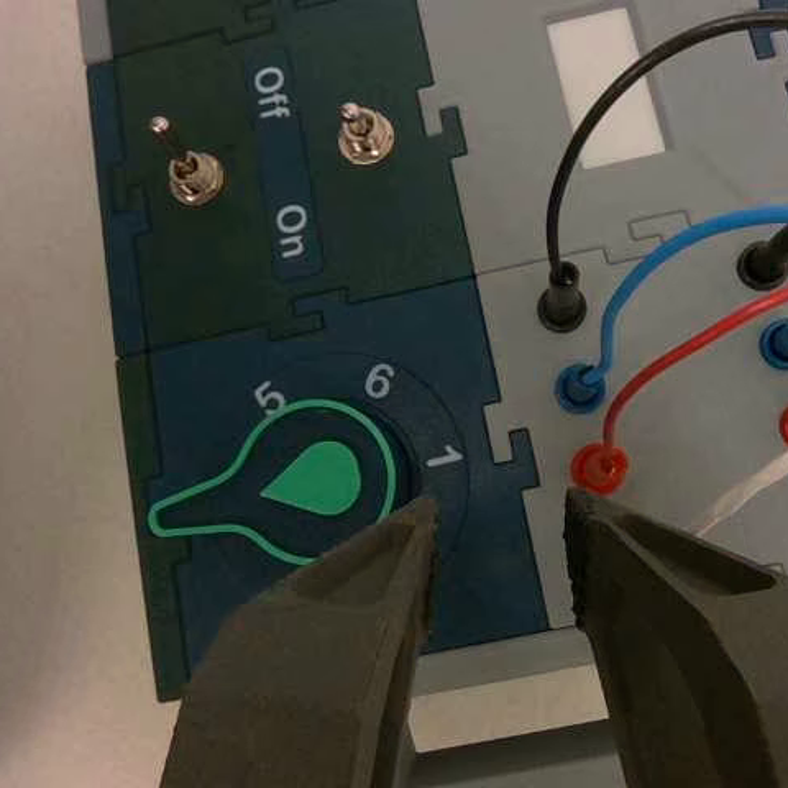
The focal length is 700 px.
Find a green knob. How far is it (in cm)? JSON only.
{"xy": [304, 481], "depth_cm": 17.5}
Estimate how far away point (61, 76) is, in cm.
32.4
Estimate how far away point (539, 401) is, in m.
0.194
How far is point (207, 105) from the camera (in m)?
0.217
